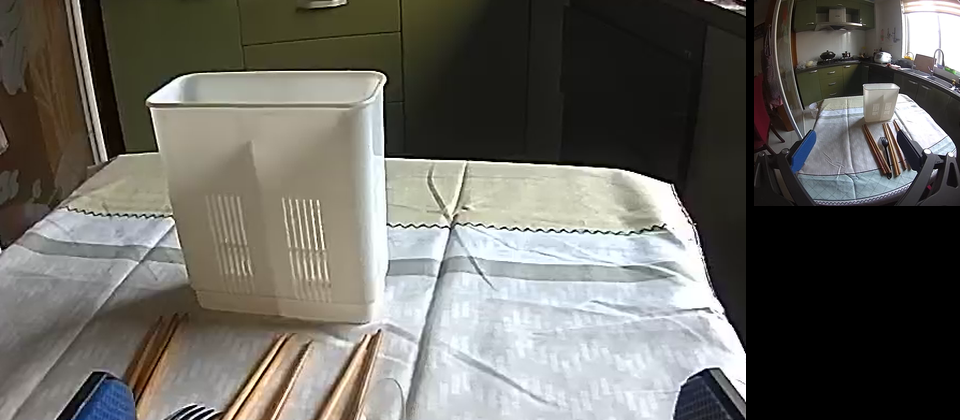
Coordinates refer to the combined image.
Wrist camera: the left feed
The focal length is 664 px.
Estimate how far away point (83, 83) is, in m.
1.634
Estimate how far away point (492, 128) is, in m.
2.136
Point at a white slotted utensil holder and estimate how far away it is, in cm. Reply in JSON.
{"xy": [278, 196], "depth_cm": 40.3}
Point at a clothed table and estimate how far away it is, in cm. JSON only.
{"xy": [562, 405], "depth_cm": 36.8}
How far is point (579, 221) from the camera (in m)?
0.556
